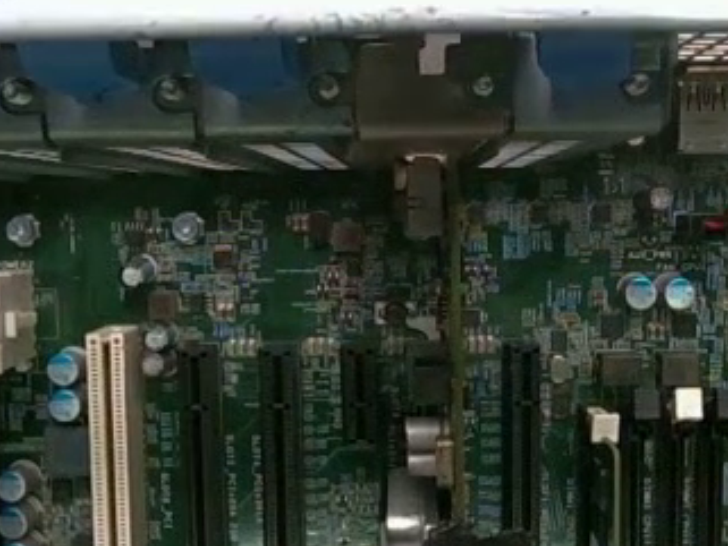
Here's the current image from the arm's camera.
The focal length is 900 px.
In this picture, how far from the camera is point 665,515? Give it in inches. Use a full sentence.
Measured from the camera, point 665,515 is 8.9 inches away.

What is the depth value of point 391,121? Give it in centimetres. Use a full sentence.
Point 391,121 is at a depth of 11.9 centimetres.

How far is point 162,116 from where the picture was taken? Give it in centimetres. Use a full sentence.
The camera is separated from point 162,116 by 12.0 centimetres.

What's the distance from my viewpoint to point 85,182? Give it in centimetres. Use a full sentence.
The depth of point 85,182 is 23.2 centimetres.

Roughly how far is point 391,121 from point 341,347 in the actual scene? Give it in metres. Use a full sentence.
Point 341,347 lies at a distance from point 391,121 of about 0.119 metres.

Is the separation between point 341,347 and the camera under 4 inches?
Nope

